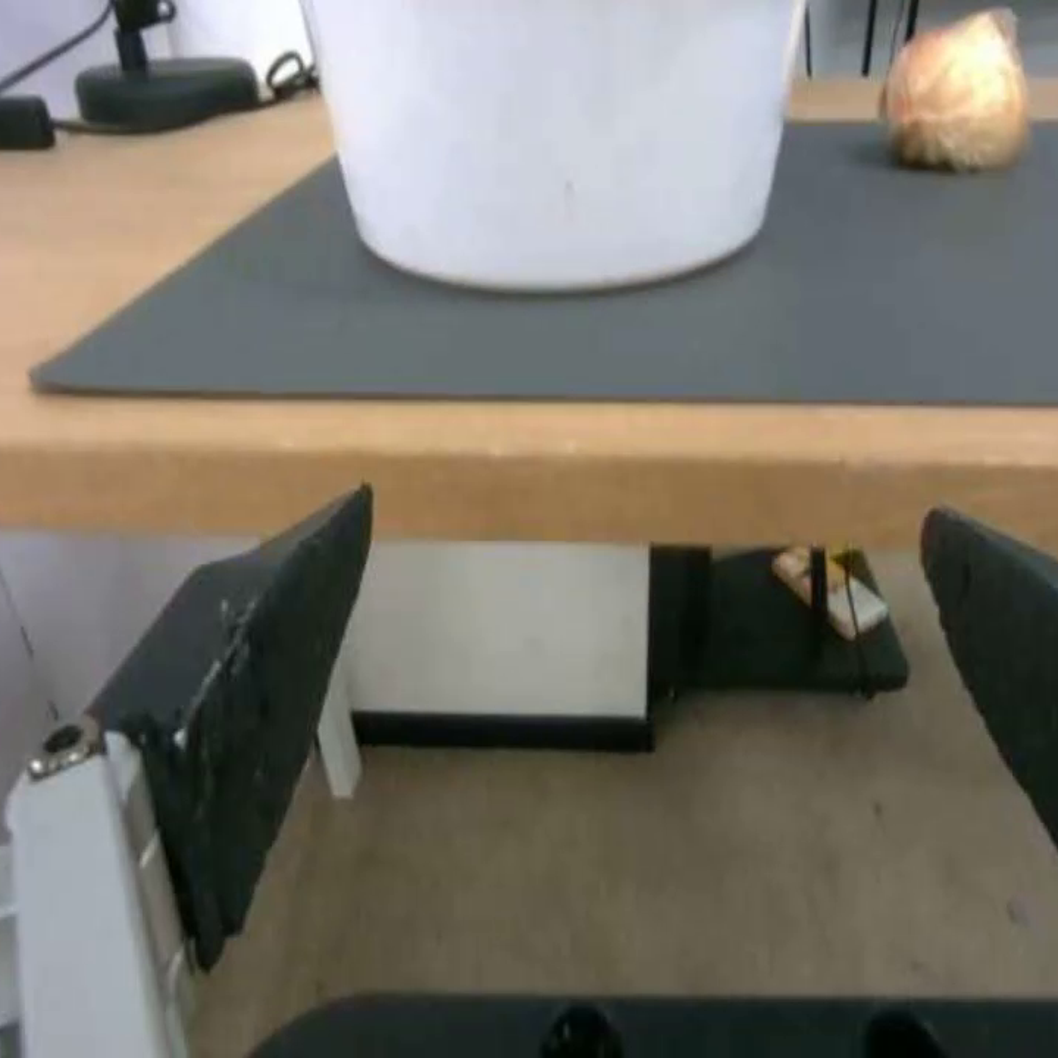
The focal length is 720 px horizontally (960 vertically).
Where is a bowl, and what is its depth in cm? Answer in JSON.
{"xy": [553, 134], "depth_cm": 25.1}
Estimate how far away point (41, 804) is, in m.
0.070
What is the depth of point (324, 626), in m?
0.110
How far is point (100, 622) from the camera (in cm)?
105.8
